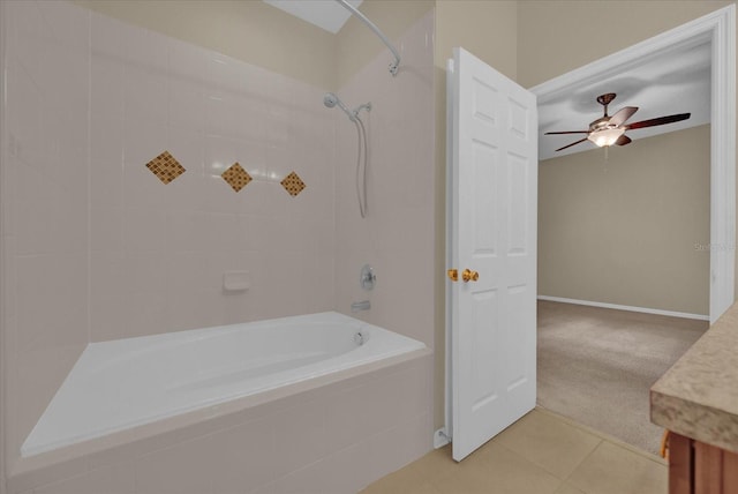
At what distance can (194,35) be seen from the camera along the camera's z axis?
1.89 metres

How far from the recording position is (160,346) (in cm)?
166

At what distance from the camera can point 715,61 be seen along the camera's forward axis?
1.36m

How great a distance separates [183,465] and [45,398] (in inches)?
20.6

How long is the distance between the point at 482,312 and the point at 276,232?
142 cm

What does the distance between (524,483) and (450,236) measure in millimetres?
1100

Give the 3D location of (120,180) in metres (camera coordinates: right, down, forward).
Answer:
(-1.33, -0.35, 1.68)

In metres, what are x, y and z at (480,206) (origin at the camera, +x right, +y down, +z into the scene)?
(0.53, -0.20, 1.51)

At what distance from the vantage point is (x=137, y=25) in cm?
173

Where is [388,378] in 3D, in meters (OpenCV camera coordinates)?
(0.08, 0.58, 1.39)

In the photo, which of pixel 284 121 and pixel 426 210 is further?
pixel 284 121

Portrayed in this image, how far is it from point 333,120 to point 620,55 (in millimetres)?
1759

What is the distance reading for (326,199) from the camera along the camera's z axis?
2.42m

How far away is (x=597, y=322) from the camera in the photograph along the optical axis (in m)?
4.04

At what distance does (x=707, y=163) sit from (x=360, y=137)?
4.82 meters

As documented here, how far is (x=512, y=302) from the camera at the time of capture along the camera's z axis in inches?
67.5

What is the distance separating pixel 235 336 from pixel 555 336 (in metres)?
3.22

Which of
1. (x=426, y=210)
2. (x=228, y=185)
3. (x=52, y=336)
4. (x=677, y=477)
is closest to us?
(x=677, y=477)

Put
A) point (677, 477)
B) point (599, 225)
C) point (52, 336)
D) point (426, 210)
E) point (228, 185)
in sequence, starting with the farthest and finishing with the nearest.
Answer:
point (599, 225), point (228, 185), point (426, 210), point (52, 336), point (677, 477)

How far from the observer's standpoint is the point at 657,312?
4559mm

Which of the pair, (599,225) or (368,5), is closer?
(368,5)

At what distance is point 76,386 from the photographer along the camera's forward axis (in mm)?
1209

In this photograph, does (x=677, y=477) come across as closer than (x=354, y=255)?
Yes
